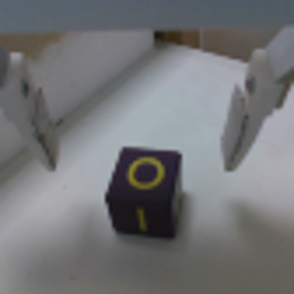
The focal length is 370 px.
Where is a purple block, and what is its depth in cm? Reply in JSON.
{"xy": [145, 197], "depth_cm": 17.1}
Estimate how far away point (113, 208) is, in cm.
18.0
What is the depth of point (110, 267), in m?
0.187
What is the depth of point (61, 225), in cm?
20.5
